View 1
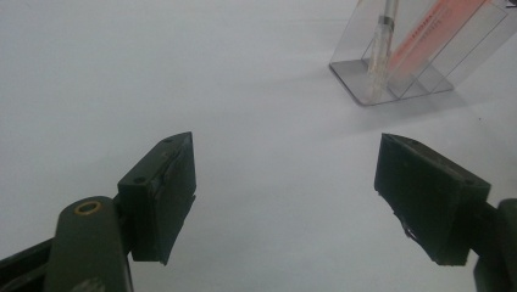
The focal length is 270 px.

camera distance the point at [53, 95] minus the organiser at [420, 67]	-0.034 m.
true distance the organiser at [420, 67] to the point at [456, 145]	0.073 m.
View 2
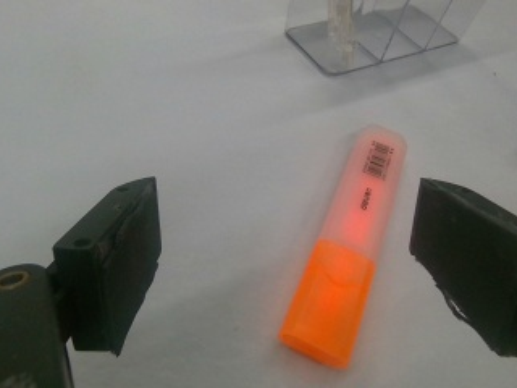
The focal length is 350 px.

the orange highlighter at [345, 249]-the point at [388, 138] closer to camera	The orange highlighter at [345, 249].
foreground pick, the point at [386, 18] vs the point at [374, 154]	The point at [374, 154].
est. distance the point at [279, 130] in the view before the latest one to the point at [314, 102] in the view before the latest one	0.047 m.
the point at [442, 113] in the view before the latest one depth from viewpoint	0.240 m.
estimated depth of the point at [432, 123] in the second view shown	0.208 m.
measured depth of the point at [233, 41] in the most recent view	0.238 m.
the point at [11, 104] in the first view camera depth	0.161 m.
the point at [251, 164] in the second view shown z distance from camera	0.175 m.
